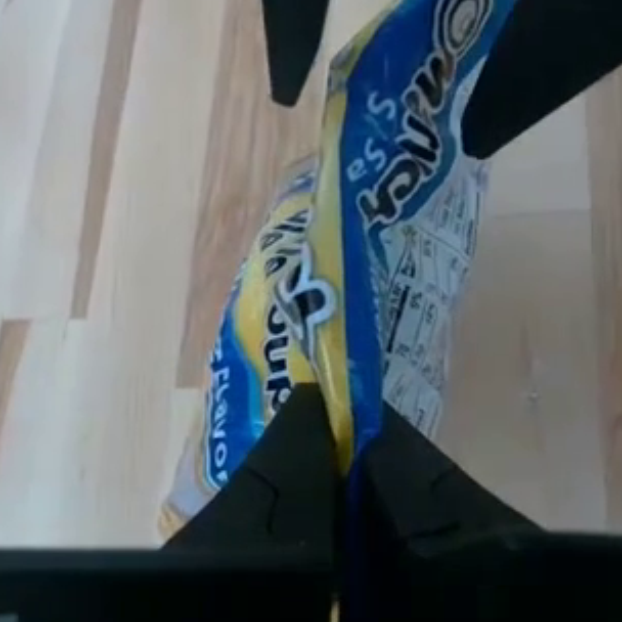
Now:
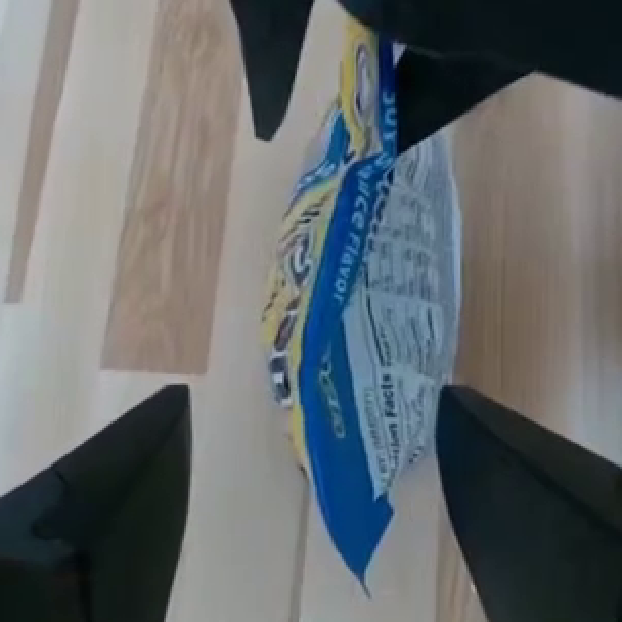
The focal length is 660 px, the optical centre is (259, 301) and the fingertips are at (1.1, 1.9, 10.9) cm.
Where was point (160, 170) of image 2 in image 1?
[236, 162]
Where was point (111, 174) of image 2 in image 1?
[182, 171]
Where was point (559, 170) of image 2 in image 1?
out of view
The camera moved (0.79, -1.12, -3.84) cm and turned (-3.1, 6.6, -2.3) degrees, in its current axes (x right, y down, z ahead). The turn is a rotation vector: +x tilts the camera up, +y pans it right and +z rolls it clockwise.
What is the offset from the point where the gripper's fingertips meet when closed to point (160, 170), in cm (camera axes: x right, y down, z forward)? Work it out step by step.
Same point in image 1: (236, 162)
Lens distortion: small
Corrected for the turn = (236, 162) rotated by (3.1, -6.6, 2.3) degrees = (165, 120)
Disparity in y = 120 - 170 = -50 px
Pixels from centre = 120 - 301 = -181 px
Depth = (focal length * move down - pixels from centre * move ahead) / disparity = (660 * (-1.12) - (-181) * (-3.84)) / (-50) = (-739.2 - 695.04) / (-50) = -1434.24 / (-50) = 28.7 cm
Right of the camera = (x - centre x) * depth / focal length = (160 - 259) * 28.7 / 660 = -4.3 cm
Down from the camera = (y - centre y) * depth / focal length = (170 - 301) * 28.7 / 660 = -5.7 cm
From the fingertips = (right, down, depth) - fingertips = (-4.3, -5.7, 28.7) - (1.1, 1.9, 10.9) = (-5.4, -7.6, 17.8) cm
Would the fingertips close on that exact spot? no
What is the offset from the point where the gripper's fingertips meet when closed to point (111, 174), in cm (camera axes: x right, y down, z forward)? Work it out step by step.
Same point in image 1: (182, 171)
Lens distortion: small
Corrected for the turn = (182, 171) rotated by (3.1, -6.6, 2.3) degrees = (108, 126)
Disparity in y = 126 - 174 = -48 px
Pixels from centre = 126 - 301 = -175 px
Depth = (focal length * move down - pixels from centre * move ahead) / disparity = (660 * (-1.12) - (-175) * (-3.84)) / (-48) = (-739.2 - 672) / (-48) = -1411.2 / (-48) = 29.4 cm
Right of the camera = (x - centre x) * depth / focal length = (111 - 259) * 29.4 / 660 = -6.6 cm
Down from the camera = (y - centre y) * depth / focal length = (174 - 301) * 29.4 / 660 = -5.7 cm
From the fingertips = (right, down, depth) - fingertips = (-6.6, -5.7, 29.4) - (1.1, 1.9, 10.9) = (-7.7, -7.6, 18.5) cm
Would the fingertips close on that exact spot? no
